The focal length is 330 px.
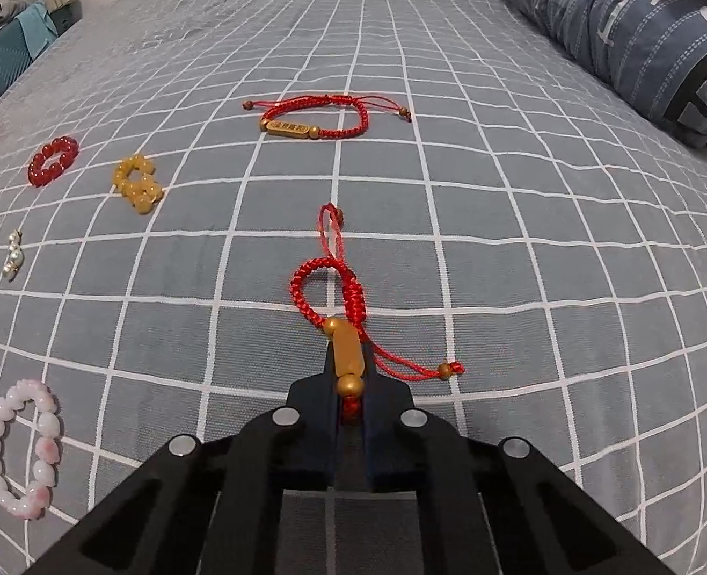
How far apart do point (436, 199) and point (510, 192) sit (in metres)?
0.048

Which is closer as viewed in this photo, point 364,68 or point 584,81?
point 364,68

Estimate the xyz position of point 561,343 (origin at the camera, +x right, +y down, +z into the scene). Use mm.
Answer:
(92, 26, 125)

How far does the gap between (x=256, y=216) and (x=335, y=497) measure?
0.423 ft

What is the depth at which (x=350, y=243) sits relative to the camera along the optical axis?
15.0 centimetres

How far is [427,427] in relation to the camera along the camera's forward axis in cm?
6.9

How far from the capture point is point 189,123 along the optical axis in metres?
0.205

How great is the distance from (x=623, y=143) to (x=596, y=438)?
26.6cm

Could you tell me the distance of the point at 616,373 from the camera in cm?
11.5

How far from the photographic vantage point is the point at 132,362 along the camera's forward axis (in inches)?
4.59

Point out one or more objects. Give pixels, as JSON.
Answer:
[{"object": "red cord bracelet", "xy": [330, 292]}, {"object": "rolled blue quilt", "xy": [639, 29]}, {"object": "pink bead bracelet", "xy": [24, 450]}]

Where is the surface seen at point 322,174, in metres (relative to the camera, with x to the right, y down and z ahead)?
(-0.017, -0.061, 0.171)

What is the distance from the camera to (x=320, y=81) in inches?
9.42

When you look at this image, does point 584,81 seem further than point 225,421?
Yes

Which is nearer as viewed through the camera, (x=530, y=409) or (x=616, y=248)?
(x=530, y=409)

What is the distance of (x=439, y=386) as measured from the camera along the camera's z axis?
11.8 cm

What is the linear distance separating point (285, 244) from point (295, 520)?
0.115 meters

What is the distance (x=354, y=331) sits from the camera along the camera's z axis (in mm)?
114
